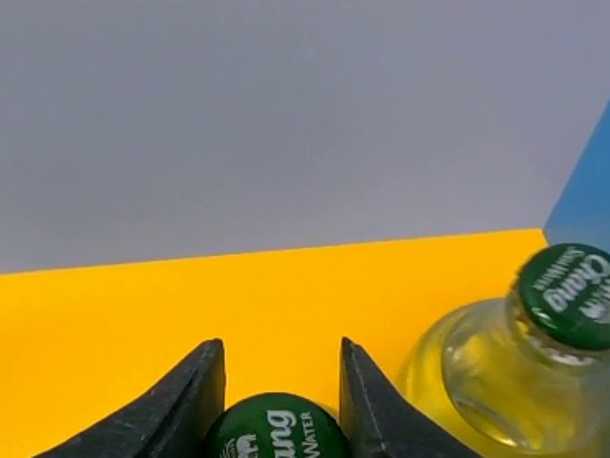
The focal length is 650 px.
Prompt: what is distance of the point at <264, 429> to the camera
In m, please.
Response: Looks like 0.111 m.

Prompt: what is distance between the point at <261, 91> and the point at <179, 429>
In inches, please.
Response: It's about 7.4 in.

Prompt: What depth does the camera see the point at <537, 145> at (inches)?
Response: Around 12.0 in.

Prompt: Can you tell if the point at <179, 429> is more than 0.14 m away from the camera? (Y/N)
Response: N

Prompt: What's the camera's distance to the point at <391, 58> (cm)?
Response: Roughly 25.8 cm.

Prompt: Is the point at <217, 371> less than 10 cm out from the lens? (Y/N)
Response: N

